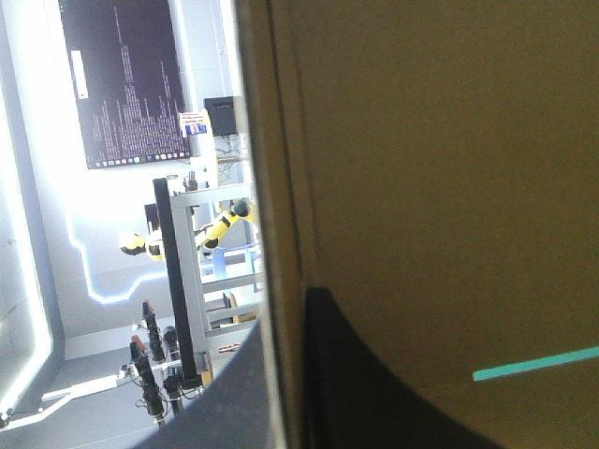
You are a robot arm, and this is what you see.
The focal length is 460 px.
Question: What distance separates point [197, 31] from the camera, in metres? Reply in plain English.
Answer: Around 4.35 m.

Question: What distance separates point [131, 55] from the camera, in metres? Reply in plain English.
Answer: Around 4.27 m.

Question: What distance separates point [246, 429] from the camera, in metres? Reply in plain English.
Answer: Around 0.06 m.

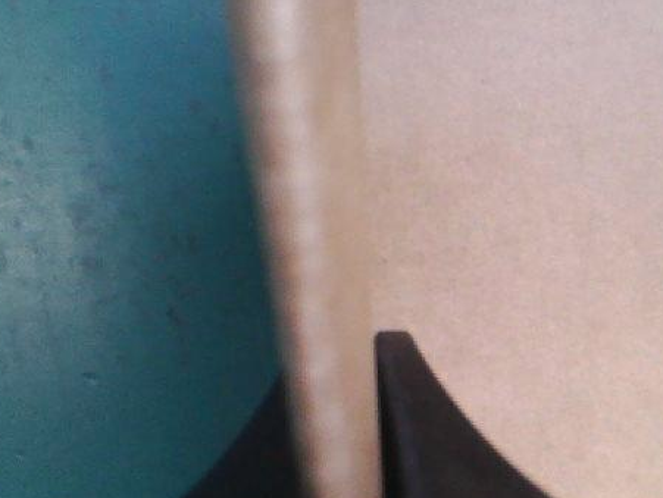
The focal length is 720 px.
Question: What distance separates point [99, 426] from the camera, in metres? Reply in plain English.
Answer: Around 0.19 m.

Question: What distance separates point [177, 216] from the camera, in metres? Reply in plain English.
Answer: Around 0.17 m.

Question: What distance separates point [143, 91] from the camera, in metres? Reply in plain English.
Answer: Around 0.16 m.

